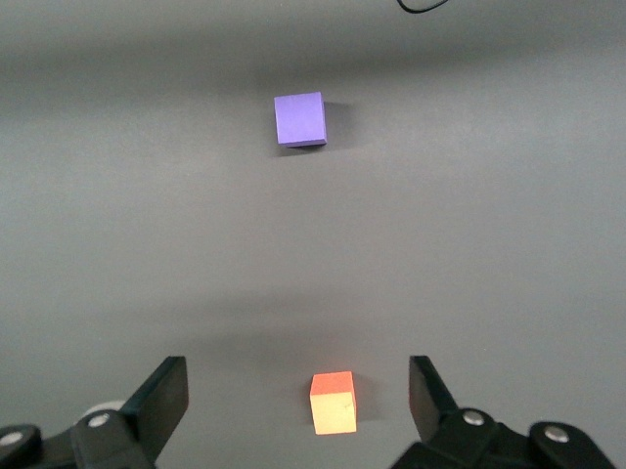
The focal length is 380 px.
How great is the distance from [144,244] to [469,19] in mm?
579

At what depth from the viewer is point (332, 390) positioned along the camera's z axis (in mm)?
554

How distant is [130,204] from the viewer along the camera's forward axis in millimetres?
590

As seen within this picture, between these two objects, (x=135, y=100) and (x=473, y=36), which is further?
(x=135, y=100)

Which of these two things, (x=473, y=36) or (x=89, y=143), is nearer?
(x=473, y=36)

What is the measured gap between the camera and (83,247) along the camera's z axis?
607 millimetres

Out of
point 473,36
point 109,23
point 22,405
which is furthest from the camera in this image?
point 22,405

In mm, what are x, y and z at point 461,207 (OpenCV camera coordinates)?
(211, -41, 546)

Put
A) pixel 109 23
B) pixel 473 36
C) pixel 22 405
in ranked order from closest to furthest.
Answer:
pixel 473 36
pixel 109 23
pixel 22 405

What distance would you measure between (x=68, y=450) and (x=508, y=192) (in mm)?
567

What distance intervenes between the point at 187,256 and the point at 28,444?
20.13 inches

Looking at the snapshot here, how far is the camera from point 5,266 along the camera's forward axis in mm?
624

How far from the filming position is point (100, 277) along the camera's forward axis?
61.2 cm

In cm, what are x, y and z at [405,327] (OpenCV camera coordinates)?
(13.7, 14.1, 57.8)

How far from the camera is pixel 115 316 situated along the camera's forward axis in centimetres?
61.9

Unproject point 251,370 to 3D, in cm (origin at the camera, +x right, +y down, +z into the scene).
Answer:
(-10.3, 21.8, 61.1)

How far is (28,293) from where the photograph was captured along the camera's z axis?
2.057 feet

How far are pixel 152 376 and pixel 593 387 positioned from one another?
667 millimetres

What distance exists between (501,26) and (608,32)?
0.138 meters

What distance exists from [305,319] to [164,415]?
46.5cm

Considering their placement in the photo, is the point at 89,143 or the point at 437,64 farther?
the point at 89,143

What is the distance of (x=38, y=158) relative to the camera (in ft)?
1.947

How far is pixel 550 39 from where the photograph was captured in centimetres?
50.7
